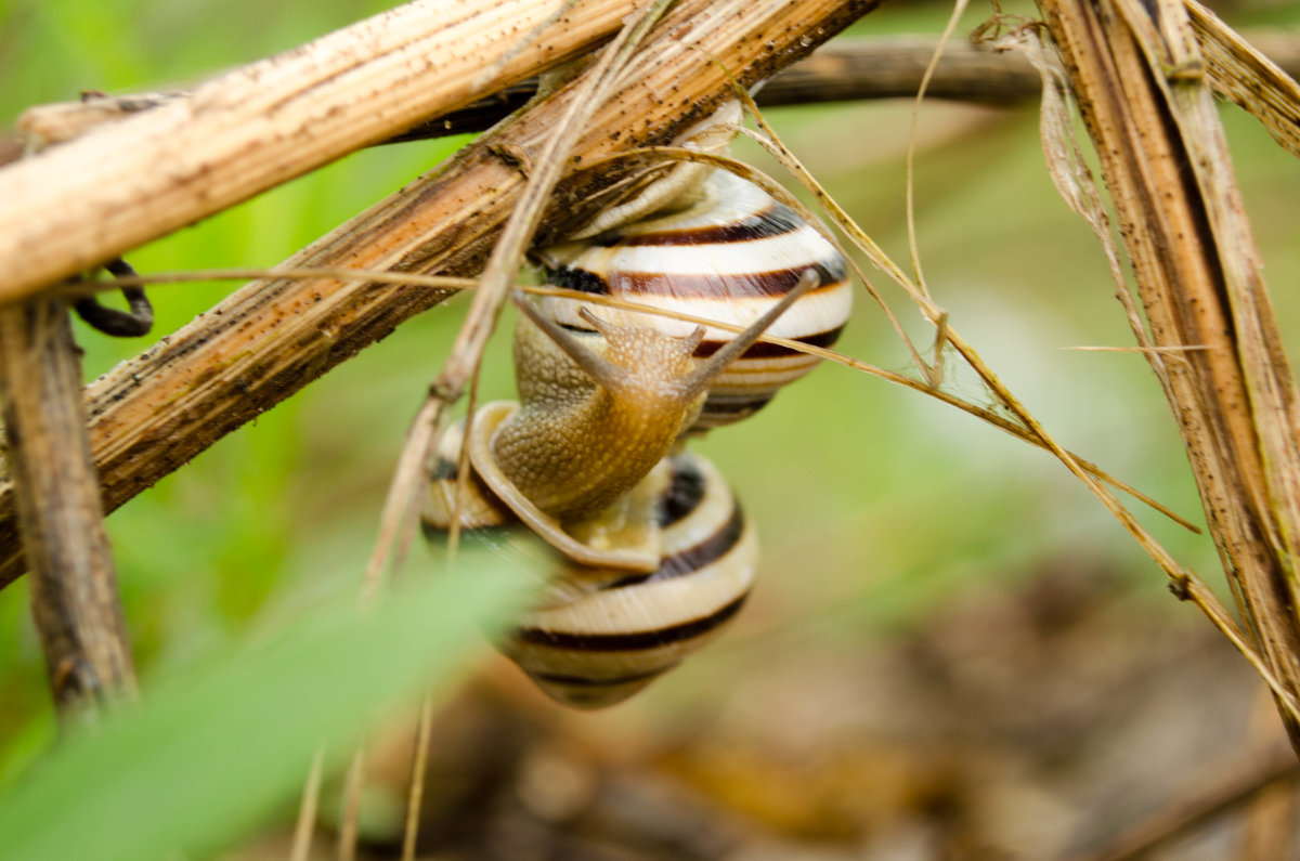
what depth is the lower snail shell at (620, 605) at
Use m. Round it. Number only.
0.09
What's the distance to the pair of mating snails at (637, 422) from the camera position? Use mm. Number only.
80
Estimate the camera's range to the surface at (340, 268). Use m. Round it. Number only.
0.07
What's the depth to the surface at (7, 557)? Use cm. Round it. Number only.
7
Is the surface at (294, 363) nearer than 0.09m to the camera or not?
Yes.
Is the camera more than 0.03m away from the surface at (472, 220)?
Yes.
